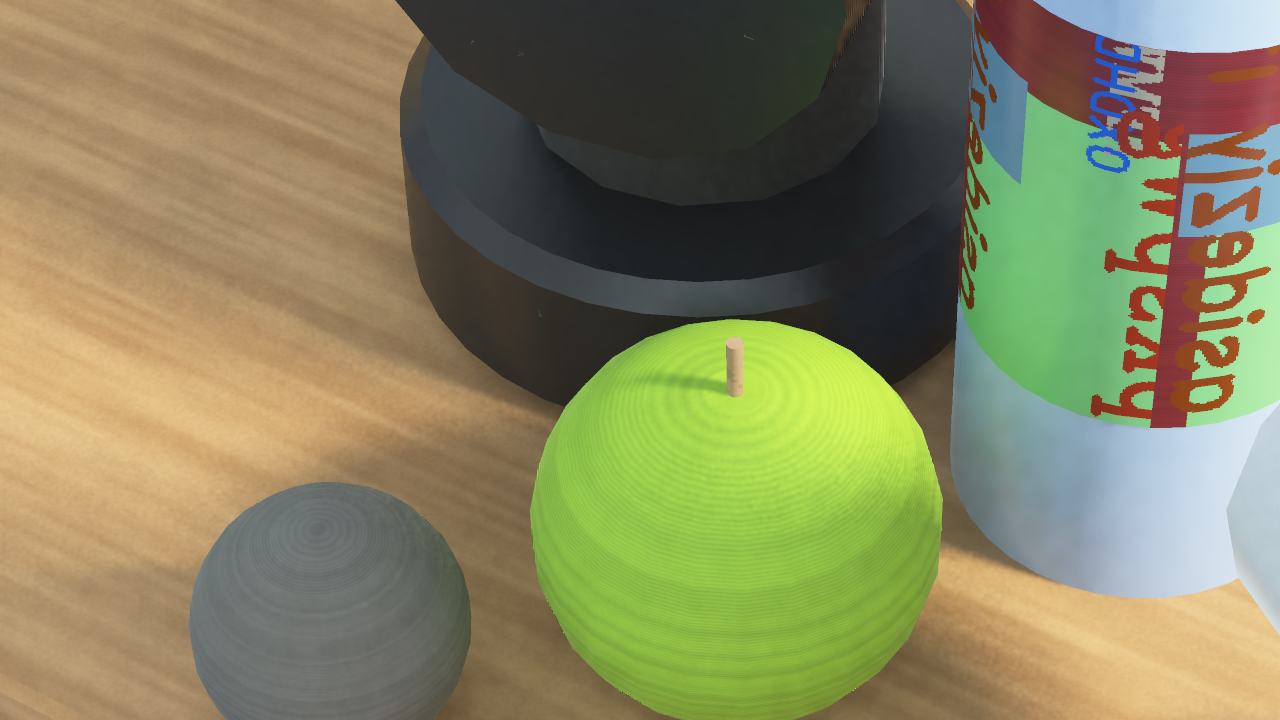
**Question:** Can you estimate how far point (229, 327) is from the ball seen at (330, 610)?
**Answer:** Approximately 108 mm.

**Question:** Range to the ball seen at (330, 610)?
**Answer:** Roughly 517 mm from the viewpoint.

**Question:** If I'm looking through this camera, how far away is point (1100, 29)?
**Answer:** Somewhere near 485 mm.

